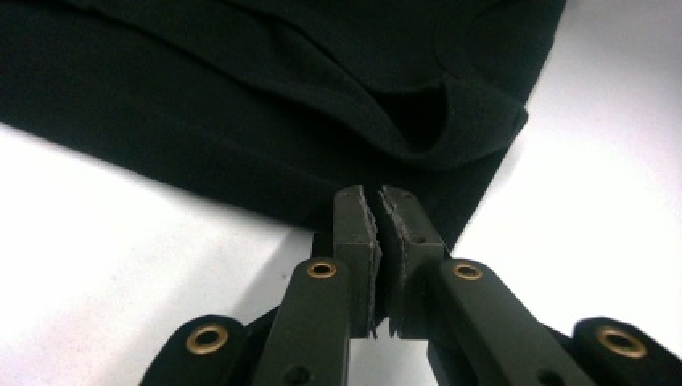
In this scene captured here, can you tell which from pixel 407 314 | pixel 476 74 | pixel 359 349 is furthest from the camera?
pixel 476 74

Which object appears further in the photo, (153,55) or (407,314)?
(153,55)

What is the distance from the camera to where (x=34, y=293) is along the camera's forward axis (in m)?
0.100

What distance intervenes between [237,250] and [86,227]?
4.9 centimetres

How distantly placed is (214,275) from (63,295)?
1.68 inches

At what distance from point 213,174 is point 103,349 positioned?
0.187 feet

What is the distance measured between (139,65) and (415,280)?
127mm

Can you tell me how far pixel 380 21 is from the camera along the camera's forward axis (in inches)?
6.70

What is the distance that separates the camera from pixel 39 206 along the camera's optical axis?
0.113 m

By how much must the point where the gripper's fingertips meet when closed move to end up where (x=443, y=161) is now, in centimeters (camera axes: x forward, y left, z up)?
(-1.9, -1.7, 1.5)

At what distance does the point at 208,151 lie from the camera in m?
0.107

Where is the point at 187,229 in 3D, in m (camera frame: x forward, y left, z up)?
(0.115, 0.050, -0.012)

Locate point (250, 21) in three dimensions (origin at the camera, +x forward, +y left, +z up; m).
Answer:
(0.160, 0.041, 0.079)

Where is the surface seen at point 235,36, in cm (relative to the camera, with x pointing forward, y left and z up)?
(15.0, 4.5, 6.7)

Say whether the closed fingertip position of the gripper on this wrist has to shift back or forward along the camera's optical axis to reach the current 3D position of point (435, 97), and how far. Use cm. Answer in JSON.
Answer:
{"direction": "back", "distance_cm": 2.0}

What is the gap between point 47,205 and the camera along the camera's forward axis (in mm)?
114

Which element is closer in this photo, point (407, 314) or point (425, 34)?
point (407, 314)

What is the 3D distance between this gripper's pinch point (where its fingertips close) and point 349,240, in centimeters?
4.0

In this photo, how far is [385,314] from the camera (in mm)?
88

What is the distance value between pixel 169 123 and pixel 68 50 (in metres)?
0.058

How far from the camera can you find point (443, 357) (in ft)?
0.221

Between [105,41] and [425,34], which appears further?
[425,34]

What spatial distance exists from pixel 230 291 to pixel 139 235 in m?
0.036

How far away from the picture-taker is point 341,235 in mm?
75

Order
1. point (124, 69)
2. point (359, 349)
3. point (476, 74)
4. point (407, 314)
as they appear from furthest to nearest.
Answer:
point (476, 74) → point (124, 69) → point (359, 349) → point (407, 314)

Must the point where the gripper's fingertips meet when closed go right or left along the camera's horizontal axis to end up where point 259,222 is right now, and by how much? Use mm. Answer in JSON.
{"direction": "left", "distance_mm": 34}

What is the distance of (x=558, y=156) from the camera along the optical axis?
152mm
